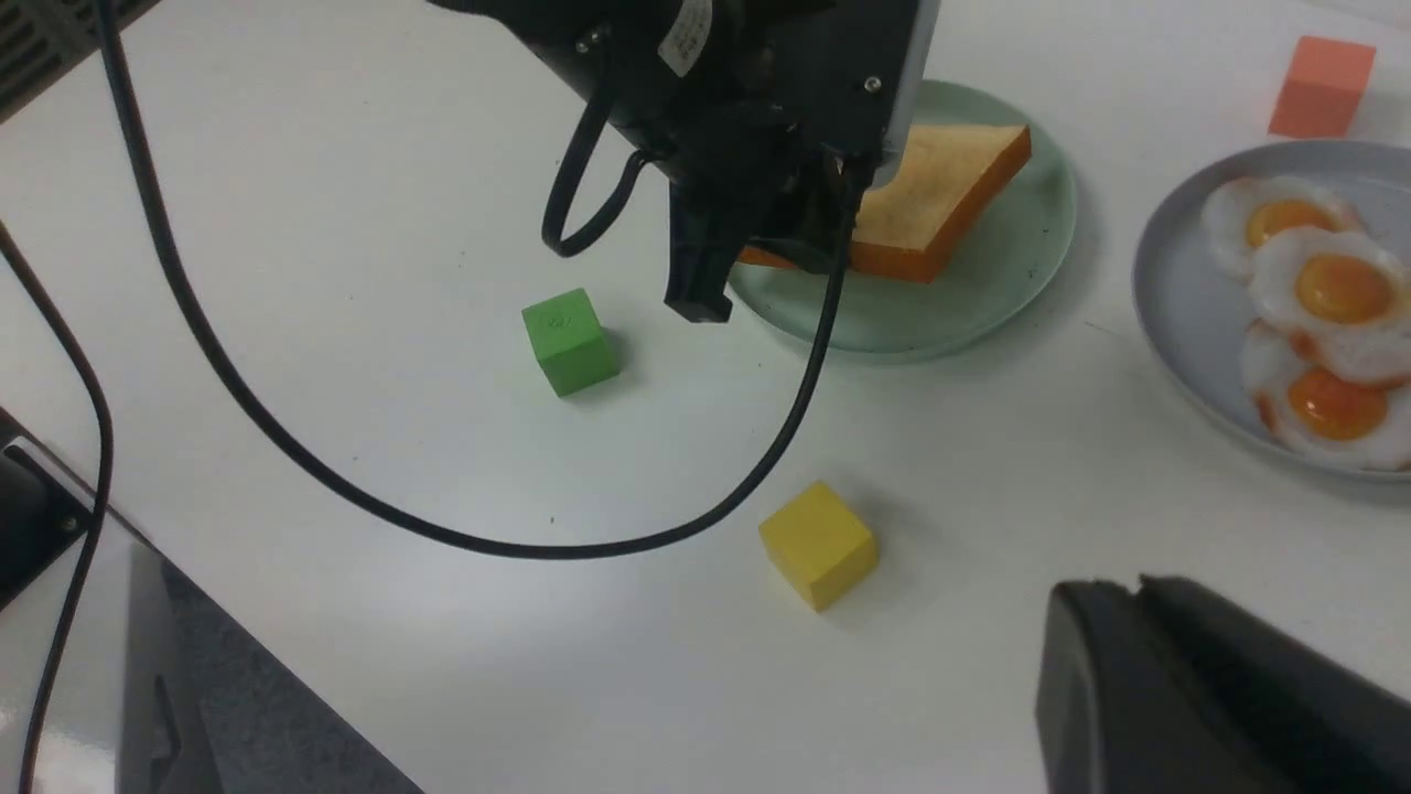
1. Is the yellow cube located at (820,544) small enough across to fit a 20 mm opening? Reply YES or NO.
NO
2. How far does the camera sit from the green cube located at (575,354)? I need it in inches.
approx. 19.5 in
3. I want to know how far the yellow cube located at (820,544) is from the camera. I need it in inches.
approx. 16.3 in
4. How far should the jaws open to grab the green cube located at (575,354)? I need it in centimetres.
approx. 3.5 cm
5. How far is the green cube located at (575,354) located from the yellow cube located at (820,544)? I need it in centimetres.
approx. 16.2 cm
